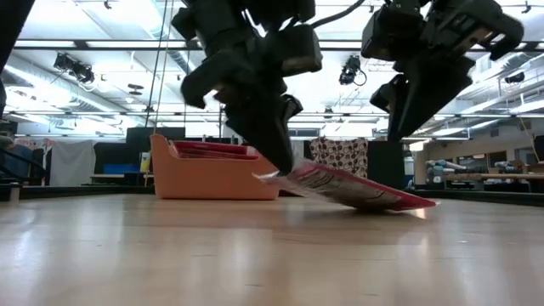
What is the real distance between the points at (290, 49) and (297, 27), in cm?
2.1
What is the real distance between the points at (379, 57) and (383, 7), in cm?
5.8
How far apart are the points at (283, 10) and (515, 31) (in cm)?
20.2
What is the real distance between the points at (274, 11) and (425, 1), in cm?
18.0
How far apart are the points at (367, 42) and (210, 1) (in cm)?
17.6
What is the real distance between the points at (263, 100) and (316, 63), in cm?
7.3
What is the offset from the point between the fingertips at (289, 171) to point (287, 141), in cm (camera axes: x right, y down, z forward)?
-0.1, -3.0, 0.8
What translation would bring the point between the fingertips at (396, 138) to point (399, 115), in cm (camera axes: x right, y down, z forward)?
1.3, -2.7, 2.0
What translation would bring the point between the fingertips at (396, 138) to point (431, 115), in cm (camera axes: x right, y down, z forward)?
2.7, -2.2, -1.6
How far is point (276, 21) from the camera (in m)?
0.304
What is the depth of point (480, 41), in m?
0.248
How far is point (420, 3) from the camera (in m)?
0.328
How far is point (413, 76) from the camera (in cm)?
27.9
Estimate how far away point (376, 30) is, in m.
0.295
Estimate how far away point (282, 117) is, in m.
0.289
